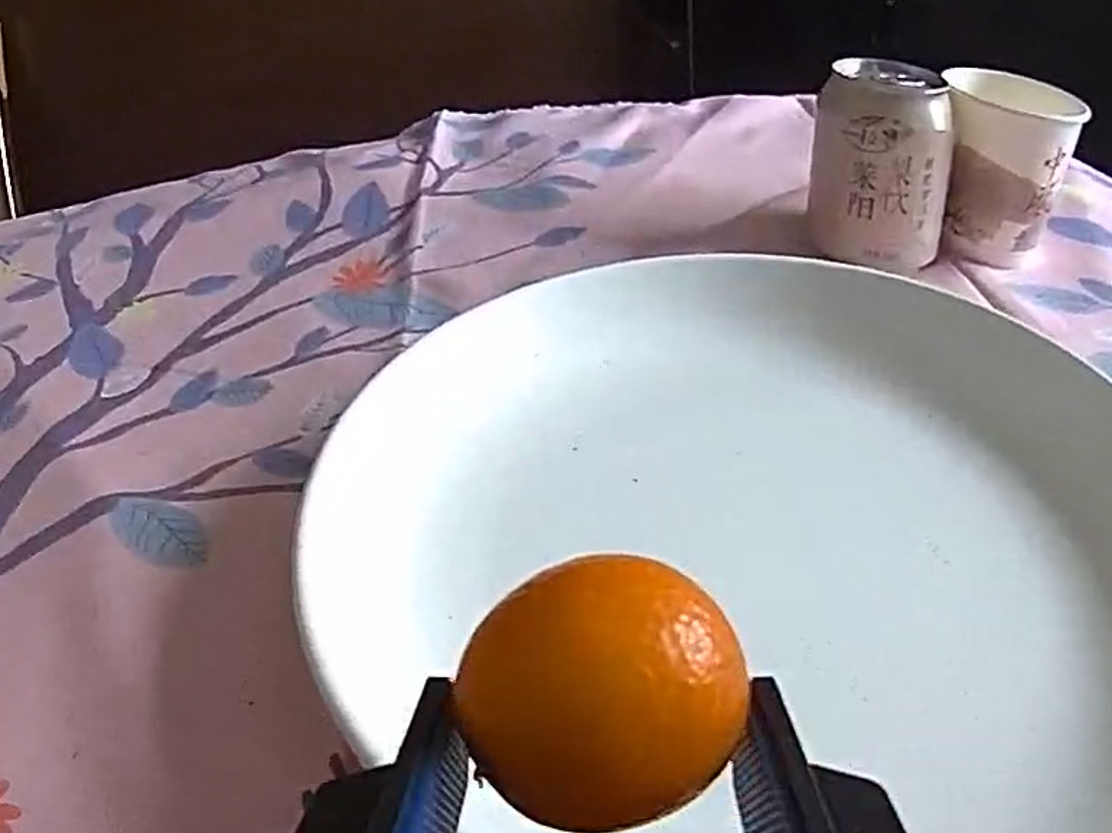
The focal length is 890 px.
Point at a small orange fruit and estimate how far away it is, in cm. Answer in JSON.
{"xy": [605, 679], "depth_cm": 10.1}
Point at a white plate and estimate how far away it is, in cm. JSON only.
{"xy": [925, 522], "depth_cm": 25.4}
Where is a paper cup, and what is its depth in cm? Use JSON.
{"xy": [1013, 126], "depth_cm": 33.8}
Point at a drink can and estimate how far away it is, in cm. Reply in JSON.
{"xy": [884, 118], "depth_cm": 33.9}
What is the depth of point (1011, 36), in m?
1.021
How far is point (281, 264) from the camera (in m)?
0.400
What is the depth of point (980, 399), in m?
0.285
